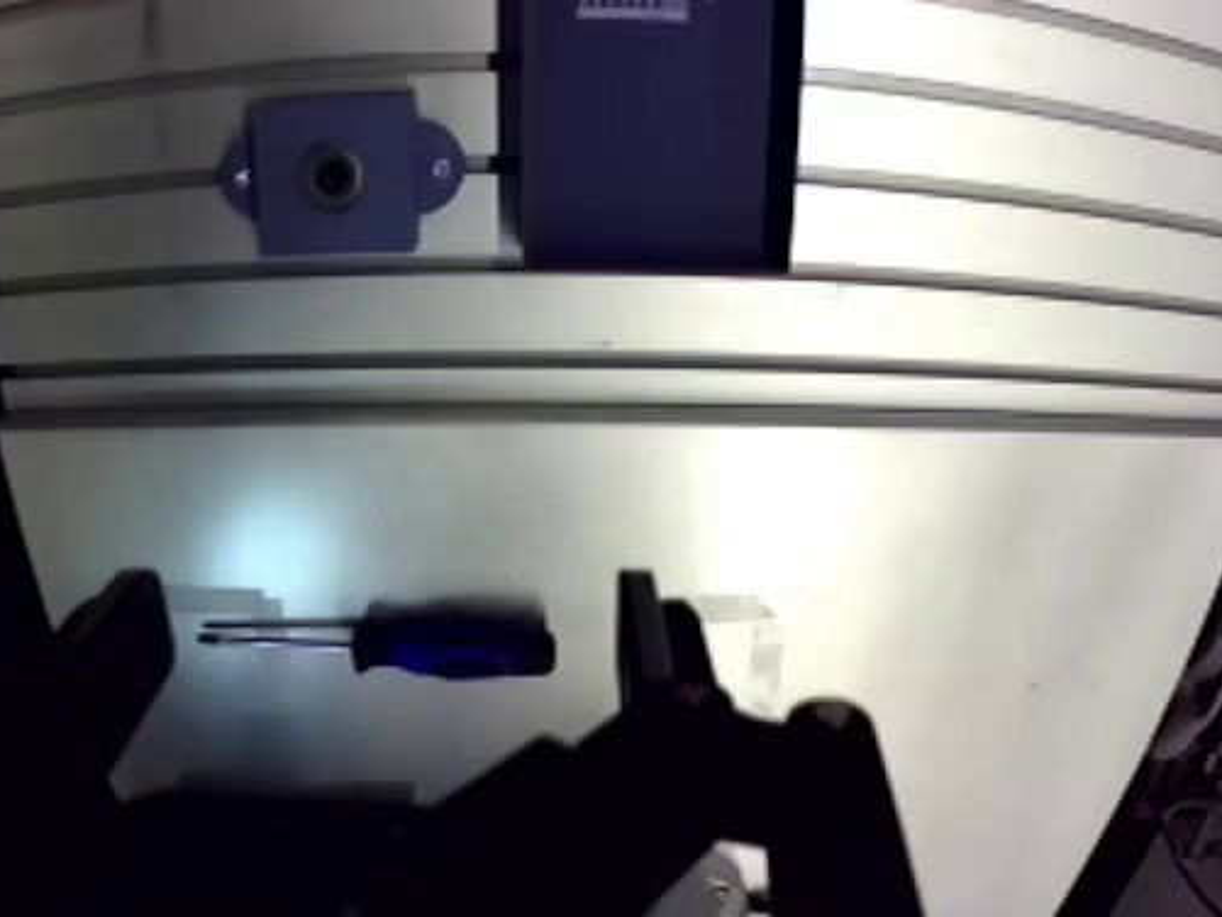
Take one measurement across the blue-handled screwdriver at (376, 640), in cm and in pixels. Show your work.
Physical size ~ 3.7 cm
Endpoints: (376, 603), (376, 667)
Size in pixels = 667 - 603 = 64 px
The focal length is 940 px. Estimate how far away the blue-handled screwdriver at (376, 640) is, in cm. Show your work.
Distance from the camera = focal length * physical size / size in pixels = 940 * 3.7 / 64 = 54.3 cm
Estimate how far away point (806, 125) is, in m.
0.417
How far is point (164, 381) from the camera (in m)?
0.474
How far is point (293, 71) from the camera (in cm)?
40.5
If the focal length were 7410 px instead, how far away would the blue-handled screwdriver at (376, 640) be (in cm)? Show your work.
Distance from the camera = focal length * physical size / size in pixels = 7410 * 3.7 / 64 = 428.4 cm
